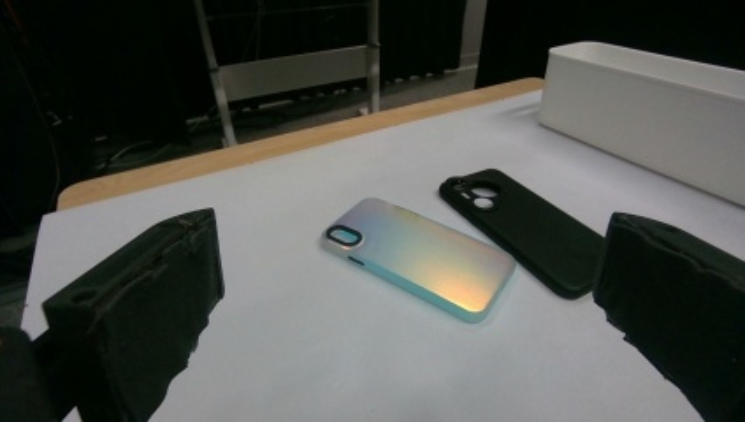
Tell me the distance from the camera to the iridescent case at column 443, row 266. In millimeters, please. Return JSON. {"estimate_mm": 285}
Tell me the distance from the camera to the black case at column 552, row 243. In millimeters, please. Return JSON. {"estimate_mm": 305}
Give the true size of the iridescent case at column 443, row 266 along its longest axis. In millimeters, please. Return JSON. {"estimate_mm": 143}
